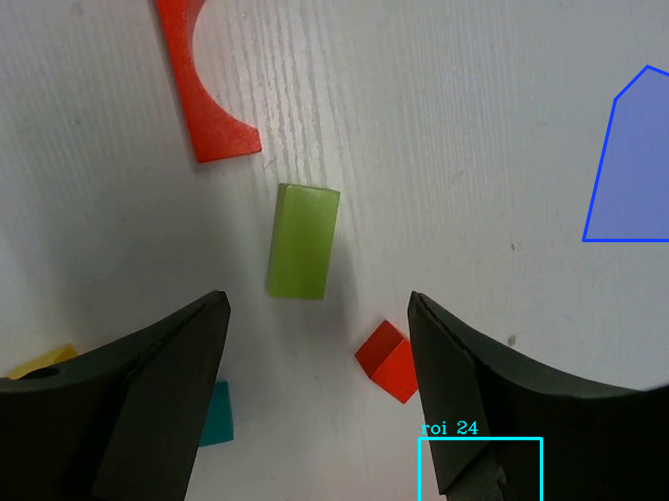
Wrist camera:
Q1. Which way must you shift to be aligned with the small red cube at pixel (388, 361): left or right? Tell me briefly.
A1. Looks like right.

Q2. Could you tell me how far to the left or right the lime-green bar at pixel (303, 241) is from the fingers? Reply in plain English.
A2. 0.8cm to the left to line up with the lime-green bar at pixel (303, 241).

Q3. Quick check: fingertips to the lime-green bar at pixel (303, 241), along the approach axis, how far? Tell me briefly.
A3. Something like 3.7cm.

